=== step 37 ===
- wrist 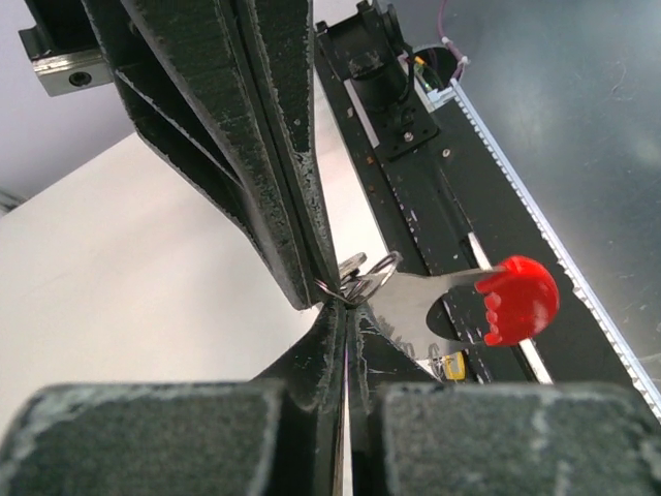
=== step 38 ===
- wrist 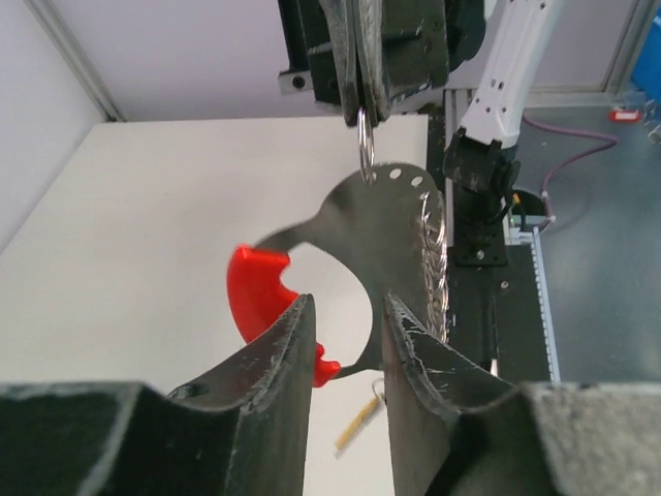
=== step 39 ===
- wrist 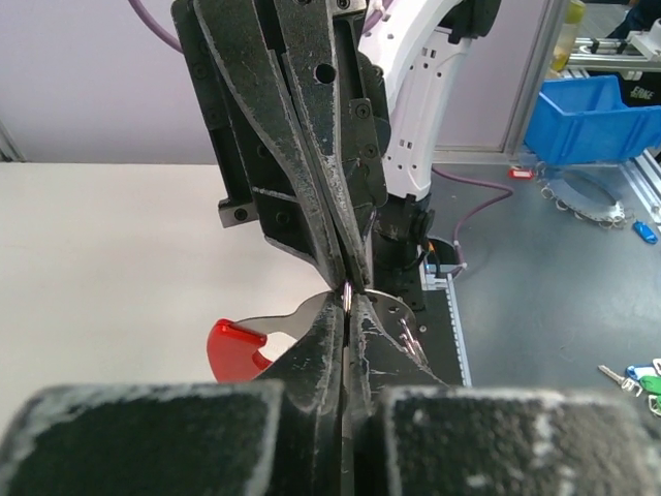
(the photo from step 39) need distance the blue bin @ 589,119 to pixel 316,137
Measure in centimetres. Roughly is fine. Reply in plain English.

Best guess: 80 cm.

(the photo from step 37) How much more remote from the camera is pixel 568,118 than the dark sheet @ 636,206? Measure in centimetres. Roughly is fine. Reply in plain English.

Pixel 568,118 is farther by 6 cm.

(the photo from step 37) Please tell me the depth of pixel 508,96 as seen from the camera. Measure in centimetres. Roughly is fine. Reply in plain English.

About 51 cm.

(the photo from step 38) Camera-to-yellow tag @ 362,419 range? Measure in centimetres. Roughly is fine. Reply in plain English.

51 cm, roughly.

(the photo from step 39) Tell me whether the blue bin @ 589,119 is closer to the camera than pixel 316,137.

no

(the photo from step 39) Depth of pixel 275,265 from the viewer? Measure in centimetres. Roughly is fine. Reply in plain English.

Looks like 69 cm.

